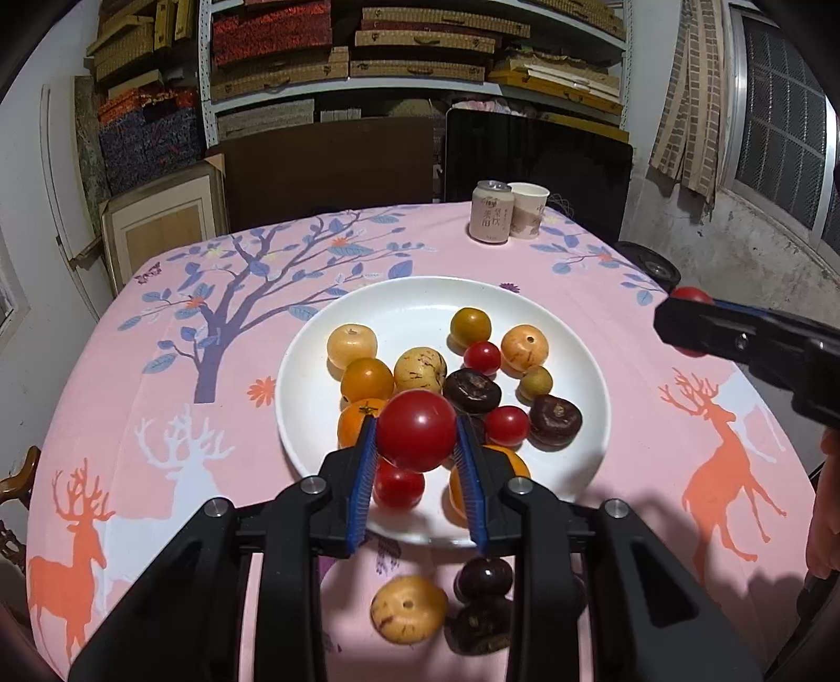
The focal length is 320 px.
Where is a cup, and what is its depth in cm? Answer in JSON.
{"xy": [529, 197], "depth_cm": 44.7}
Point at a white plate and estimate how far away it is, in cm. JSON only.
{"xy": [409, 311], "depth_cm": 32.3}
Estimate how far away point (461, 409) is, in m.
0.224
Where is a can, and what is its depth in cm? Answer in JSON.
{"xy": [491, 214], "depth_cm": 44.9}
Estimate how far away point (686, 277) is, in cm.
111.9
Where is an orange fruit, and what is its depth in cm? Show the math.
Position in the image: (351, 417)
Endpoints: (338, 440), (372, 398)
Size in pixels = sqrt((372 - 338)^2 + (440 - 398)^2) = 54 px
Real size ≈ 3.4 cm
Distance = focal length * real size / size in pixels = 320 * 3.4 / 54 = 20.1 cm
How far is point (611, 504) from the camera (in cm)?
6.6
